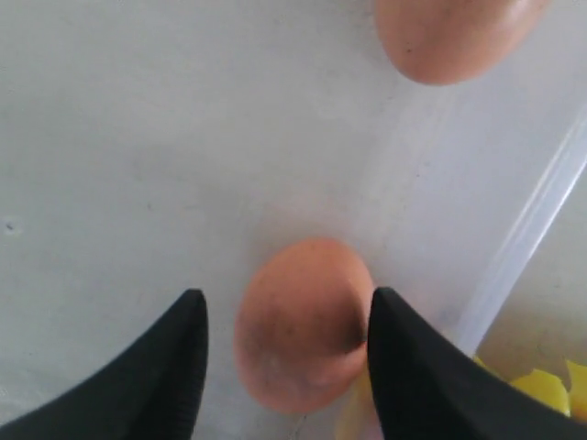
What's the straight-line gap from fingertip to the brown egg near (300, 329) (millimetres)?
6 millimetres
